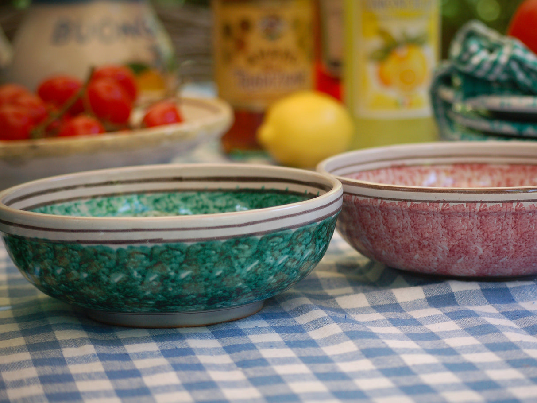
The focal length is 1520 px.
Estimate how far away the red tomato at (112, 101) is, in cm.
112.4
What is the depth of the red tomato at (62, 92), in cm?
115.4
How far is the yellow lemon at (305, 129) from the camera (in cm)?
121.7
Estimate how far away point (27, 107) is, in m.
1.110
